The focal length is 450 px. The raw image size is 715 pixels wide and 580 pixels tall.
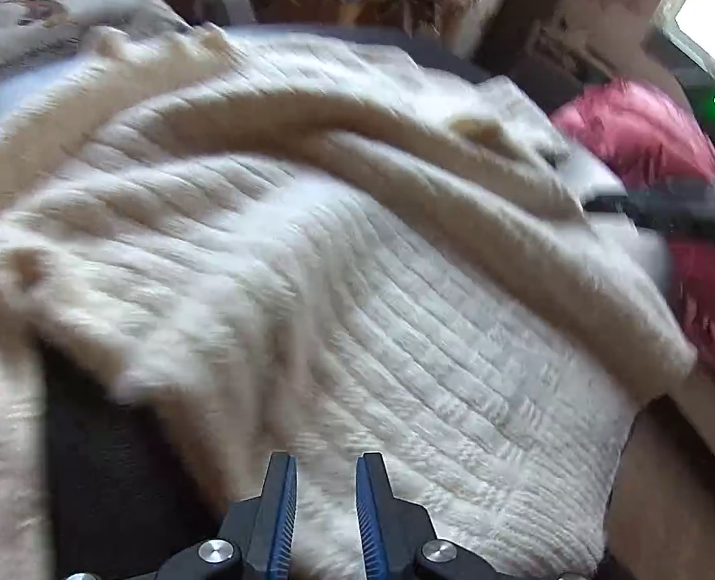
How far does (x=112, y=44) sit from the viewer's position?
298mm

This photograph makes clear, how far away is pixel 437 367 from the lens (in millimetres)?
225

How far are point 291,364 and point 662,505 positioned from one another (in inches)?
52.23

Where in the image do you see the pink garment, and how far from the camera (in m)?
(643, 131), 0.794 m

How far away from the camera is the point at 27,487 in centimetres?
12.6

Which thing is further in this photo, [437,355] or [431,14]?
[431,14]

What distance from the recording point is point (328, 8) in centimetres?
116.1

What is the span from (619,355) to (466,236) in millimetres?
134

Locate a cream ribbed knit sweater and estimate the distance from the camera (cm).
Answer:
(259, 246), 21.4 cm

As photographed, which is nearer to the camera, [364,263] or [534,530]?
[534,530]

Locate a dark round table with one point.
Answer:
(101,463)

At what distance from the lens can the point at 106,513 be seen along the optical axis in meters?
0.136

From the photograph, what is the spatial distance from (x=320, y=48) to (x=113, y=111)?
10.66 inches

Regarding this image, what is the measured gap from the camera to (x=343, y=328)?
22.2 cm

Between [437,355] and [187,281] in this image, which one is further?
[437,355]

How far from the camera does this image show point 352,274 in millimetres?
241

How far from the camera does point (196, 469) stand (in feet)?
0.513

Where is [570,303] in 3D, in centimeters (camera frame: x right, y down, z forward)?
(14.1, 0.6, 27.0)

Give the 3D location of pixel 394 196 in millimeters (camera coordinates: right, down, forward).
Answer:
(25, -63, 292)

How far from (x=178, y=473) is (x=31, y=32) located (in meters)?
0.860
